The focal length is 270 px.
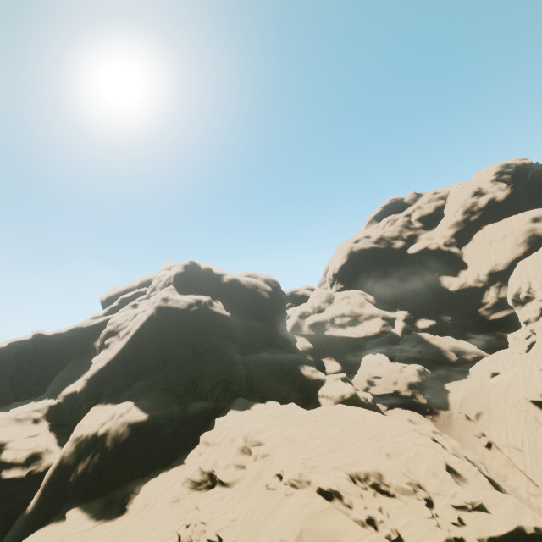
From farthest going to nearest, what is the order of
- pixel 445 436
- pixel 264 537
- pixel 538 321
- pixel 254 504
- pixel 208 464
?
pixel 538 321 > pixel 445 436 > pixel 208 464 > pixel 254 504 > pixel 264 537

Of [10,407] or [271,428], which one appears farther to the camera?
[10,407]

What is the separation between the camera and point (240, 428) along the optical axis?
27.0 metres

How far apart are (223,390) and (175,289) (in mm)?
23718

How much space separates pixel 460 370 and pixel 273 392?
52.4 meters

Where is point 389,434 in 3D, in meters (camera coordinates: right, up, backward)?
(12.46, -17.19, -28.58)

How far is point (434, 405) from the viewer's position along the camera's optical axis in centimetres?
5325

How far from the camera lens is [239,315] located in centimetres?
6266

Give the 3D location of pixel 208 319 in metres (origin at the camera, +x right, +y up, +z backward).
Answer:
(-11.19, -8.75, -48.72)

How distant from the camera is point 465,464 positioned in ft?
84.1

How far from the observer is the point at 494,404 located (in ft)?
139

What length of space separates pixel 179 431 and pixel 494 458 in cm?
4335

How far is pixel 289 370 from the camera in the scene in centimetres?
5097

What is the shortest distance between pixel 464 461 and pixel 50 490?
41.8 m

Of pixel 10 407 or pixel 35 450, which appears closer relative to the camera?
pixel 35 450

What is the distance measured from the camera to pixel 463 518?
19.1 meters

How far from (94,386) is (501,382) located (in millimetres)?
64929

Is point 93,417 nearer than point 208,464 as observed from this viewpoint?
No

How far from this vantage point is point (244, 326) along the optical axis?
5906cm

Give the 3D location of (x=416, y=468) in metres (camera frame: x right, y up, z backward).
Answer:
(12.51, -17.03, -23.34)

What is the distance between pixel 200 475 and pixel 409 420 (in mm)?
32228

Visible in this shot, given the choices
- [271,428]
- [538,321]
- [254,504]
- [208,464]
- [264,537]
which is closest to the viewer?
[264,537]

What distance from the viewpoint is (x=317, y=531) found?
1555 cm
